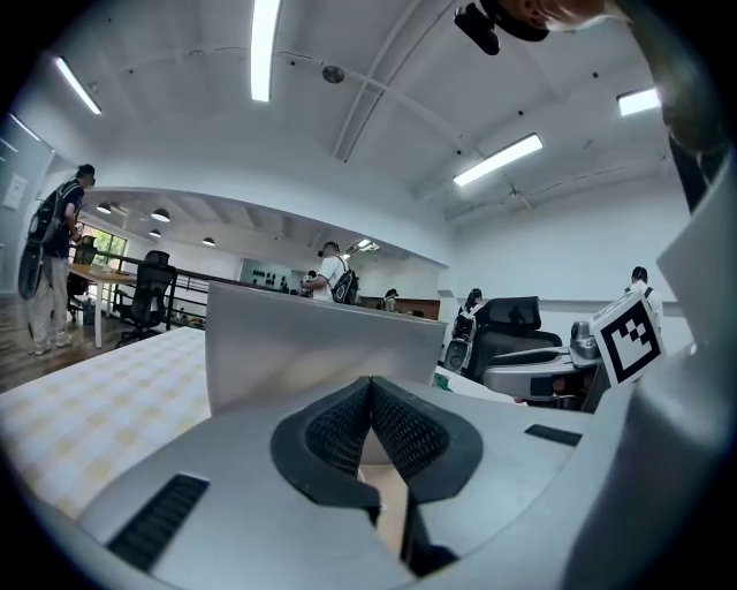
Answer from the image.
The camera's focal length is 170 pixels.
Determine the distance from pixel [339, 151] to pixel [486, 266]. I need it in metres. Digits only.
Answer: 3.790
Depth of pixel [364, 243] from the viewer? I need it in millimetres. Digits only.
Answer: 5376
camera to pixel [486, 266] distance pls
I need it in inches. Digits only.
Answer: 129.3
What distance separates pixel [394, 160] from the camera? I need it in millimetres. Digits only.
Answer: 2905
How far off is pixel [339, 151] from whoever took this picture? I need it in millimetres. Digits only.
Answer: 2779
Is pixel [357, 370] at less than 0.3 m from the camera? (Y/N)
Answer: Y.
